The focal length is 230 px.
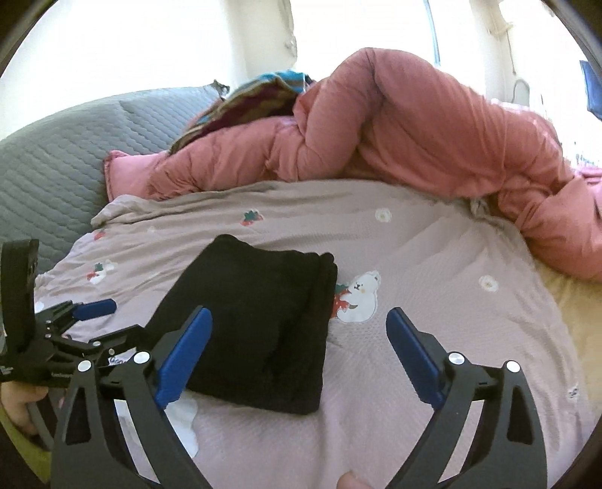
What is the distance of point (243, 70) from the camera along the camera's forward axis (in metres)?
2.134

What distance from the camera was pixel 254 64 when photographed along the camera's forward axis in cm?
211.5

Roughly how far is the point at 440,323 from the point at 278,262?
220 mm

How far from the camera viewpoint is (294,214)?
0.494 metres

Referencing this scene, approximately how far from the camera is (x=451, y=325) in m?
0.219

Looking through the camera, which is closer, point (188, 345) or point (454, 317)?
point (188, 345)

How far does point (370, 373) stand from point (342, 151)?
1.513ft

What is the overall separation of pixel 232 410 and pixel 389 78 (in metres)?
0.544

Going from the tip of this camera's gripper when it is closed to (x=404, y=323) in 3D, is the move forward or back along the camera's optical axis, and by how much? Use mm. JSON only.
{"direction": "back", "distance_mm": 38}

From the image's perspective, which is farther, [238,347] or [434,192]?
[434,192]

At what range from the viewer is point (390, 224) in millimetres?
409

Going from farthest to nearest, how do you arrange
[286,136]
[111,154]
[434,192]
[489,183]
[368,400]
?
[111,154] > [286,136] > [434,192] > [489,183] > [368,400]

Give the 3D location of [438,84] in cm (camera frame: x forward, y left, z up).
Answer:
(26.1, -23.3, 27.1)

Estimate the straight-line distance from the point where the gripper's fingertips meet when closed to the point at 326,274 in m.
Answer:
0.165

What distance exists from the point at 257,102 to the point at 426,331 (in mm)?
679

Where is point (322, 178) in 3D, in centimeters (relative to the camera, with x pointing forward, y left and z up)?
(54.3, -5.7, 16.6)

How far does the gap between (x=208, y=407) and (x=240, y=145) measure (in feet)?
1.887

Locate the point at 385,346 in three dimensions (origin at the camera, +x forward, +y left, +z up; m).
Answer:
(0.223, -0.094, -0.108)

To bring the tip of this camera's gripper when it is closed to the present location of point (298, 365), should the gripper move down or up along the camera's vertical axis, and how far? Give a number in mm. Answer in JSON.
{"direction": "down", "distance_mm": 74}

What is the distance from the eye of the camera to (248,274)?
0.278m

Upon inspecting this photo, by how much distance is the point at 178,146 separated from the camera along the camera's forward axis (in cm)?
64.5

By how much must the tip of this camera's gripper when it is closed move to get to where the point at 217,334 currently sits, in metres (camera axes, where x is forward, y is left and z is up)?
(0.071, 0.079, -0.047)

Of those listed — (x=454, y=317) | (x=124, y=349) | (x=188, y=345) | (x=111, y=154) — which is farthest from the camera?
(x=111, y=154)

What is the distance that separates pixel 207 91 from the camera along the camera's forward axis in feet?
4.574

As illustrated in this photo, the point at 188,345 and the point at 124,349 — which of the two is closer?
the point at 188,345

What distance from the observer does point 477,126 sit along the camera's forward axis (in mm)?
255

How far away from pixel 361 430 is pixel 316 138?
525 millimetres
